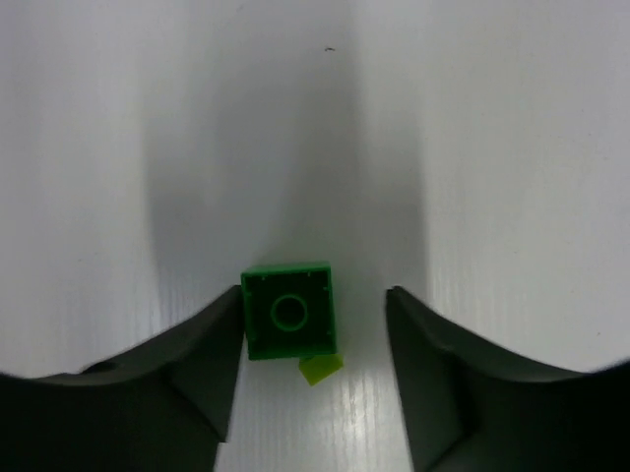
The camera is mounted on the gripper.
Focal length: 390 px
Compute the depth of the surface at [526, 340] in camera coordinates.
=> 0.160 meters
Need depth of the surface at [604, 209] from the camera.
=> 0.158 meters
Estimate depth: the surface at [346, 131].
=> 0.154 meters
Find the distance between the surface at [403, 262] and the camera.
=> 0.157 meters
What distance is the surface at [285, 189] from the camera at?
=> 0.155 meters
what is distance of the surface at [322, 122] to the camera
=> 0.153 meters
Give an estimate of the distance between the surface at [604, 209] and the surface at [429, 24].
=> 0.104 meters
